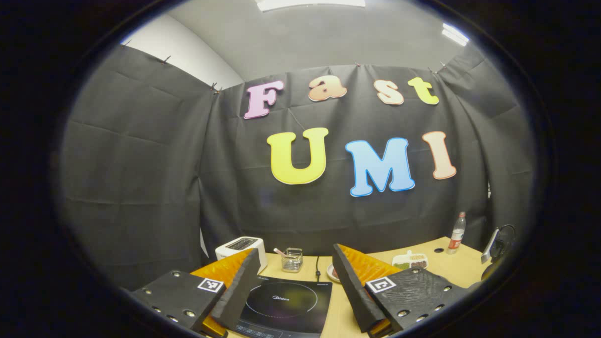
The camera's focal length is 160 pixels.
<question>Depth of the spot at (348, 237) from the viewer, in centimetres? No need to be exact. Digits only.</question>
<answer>75</answer>
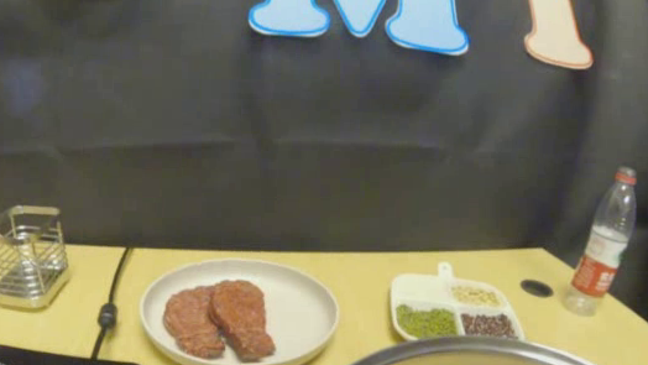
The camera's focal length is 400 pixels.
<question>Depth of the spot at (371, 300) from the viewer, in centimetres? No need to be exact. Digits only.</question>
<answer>50</answer>
